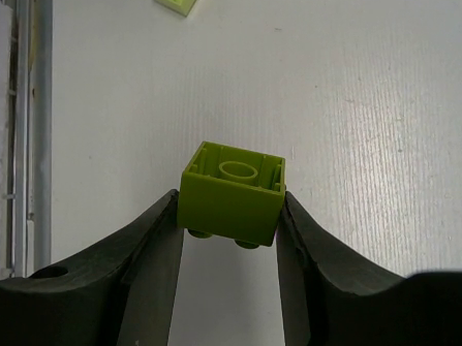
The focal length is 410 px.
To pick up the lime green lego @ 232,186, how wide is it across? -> 1.2 inches.
